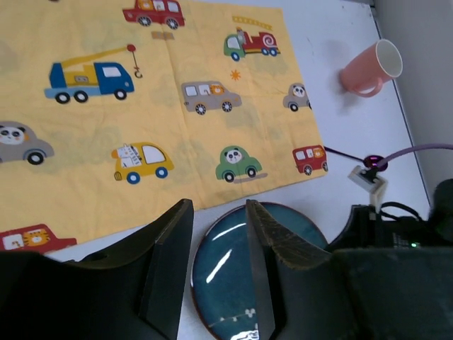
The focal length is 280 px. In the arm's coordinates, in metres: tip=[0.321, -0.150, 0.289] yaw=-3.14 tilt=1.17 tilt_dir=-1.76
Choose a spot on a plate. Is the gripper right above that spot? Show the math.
Plate: at (221, 278)
Going straight down, the gripper lands at: (143, 227)
Error right in the picture ≈ 0.115 m
Error up in the picture ≈ -0.072 m
Picture right, in the arm's axes = (cos(yaw), sin(yaw)) = (cos(-3.14), sin(-3.14)) = (-1.000, -0.002)
Picture up, in the arm's axes = (-sin(yaw), cos(yaw)) = (0.002, -1.000)
Move = error right · picture right + error up · picture up = 0.115 · (-1.000, -0.002) + (-0.072) · (0.002, -1.000) = (-0.115, 0.072) m
Goal = tip + move = (0.321, -0.150) + (-0.115, 0.072) = (0.206, -0.078) m
Length of the move = √((-0.115)² + 0.072²) = 0.136 m
Lined up (within 0.02 m)? 0.136 ≥ 0.02, so no
